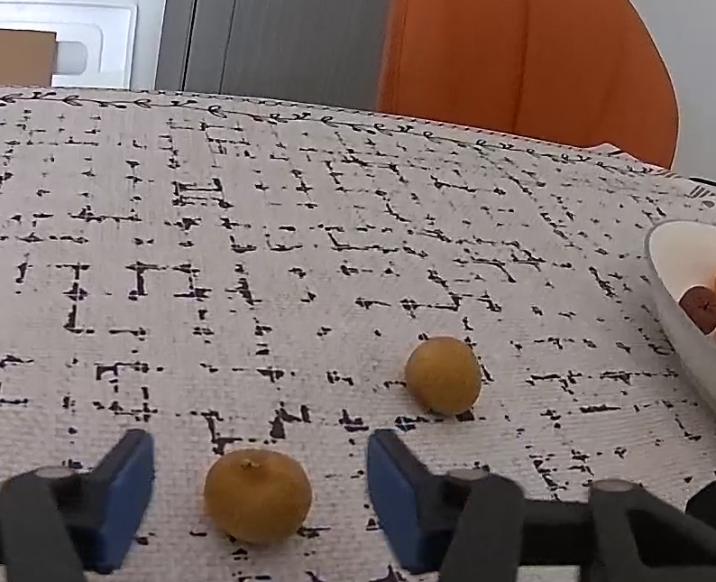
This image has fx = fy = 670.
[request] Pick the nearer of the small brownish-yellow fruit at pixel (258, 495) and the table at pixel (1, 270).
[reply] small brownish-yellow fruit
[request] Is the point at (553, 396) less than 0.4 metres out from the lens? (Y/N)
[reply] Y
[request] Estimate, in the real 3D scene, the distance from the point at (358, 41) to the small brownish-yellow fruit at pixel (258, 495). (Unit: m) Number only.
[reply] 1.65
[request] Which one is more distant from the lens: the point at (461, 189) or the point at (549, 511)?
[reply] point at (461, 189)
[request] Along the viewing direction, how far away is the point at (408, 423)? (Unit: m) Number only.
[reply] 0.23
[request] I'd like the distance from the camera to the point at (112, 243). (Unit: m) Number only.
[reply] 0.26
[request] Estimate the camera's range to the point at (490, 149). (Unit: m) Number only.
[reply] 0.48
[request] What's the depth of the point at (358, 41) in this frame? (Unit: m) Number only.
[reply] 1.66
